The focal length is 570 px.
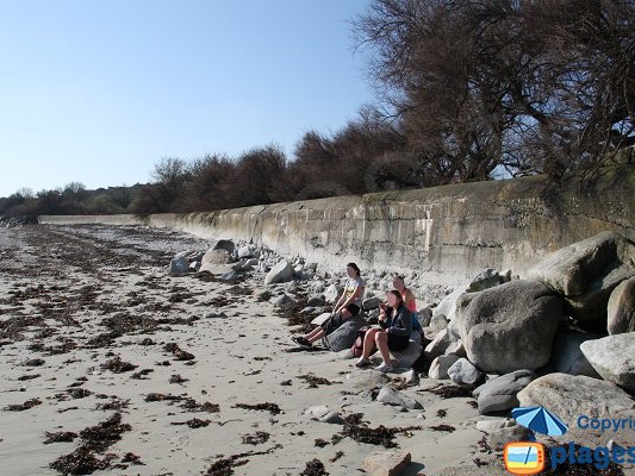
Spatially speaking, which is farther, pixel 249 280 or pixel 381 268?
pixel 249 280

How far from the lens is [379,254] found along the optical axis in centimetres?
1017

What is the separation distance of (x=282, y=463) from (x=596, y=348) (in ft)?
8.28

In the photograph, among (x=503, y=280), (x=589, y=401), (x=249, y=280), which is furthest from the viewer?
(x=249, y=280)

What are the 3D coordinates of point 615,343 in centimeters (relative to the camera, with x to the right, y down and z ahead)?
(222, 78, 423)

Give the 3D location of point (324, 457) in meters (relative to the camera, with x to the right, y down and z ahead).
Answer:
(0.04, 1.36, 3.53)

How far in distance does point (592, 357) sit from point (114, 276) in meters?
11.2

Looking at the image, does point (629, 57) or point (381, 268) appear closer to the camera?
point (629, 57)

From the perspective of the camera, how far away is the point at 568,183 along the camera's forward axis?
20.7 ft

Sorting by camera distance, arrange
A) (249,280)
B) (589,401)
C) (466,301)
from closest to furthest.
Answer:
(589,401) < (466,301) < (249,280)

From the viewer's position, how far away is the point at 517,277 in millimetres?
6772

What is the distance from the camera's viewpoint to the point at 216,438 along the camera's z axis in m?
3.85

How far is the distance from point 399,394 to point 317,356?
1.71 metres

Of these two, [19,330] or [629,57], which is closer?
[629,57]

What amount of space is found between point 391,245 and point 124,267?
8412mm

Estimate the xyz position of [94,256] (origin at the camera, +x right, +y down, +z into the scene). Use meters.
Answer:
(-7.35, 0.61, 18.73)

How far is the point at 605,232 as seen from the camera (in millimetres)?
5429

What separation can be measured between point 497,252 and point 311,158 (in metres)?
12.9

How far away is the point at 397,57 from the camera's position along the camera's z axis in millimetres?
11064

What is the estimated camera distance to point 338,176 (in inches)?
600

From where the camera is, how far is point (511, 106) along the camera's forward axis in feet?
31.8

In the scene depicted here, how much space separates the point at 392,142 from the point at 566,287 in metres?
9.72

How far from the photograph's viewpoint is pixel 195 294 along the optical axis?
10.3 metres
